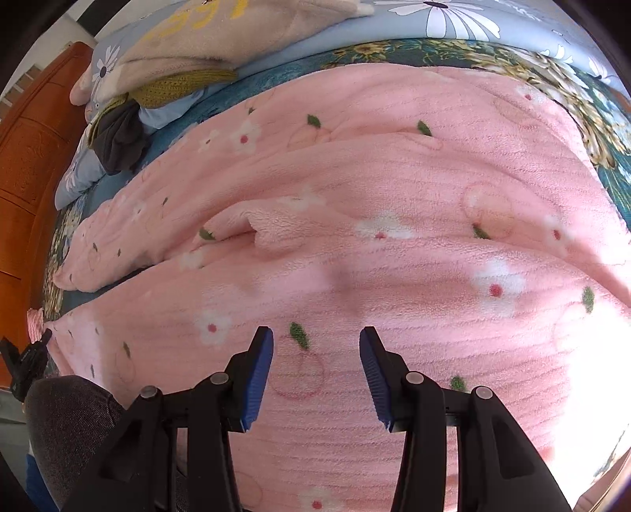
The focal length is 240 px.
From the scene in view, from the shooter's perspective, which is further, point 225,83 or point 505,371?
point 225,83

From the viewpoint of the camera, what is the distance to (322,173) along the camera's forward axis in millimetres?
163

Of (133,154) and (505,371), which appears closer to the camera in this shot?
(505,371)

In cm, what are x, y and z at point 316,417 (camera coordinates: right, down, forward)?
(0.1, 8.9, 12.9)

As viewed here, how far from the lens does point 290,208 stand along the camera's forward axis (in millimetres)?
157

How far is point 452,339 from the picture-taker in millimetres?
112

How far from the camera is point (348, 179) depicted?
0.498 feet

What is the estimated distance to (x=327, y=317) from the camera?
14.0 centimetres

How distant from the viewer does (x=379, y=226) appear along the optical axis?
0.138 m

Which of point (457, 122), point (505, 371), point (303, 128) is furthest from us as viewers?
point (303, 128)

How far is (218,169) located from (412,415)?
25.6cm

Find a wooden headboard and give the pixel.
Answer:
(28,177)

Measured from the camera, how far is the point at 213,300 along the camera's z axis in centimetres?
17.1

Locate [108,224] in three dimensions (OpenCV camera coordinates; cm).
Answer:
(-33.3, -7.5, 28.1)

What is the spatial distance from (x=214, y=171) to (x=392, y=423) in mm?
257

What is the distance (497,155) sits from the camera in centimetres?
12.6

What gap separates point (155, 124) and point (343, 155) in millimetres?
369

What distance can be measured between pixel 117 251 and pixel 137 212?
6.6 centimetres
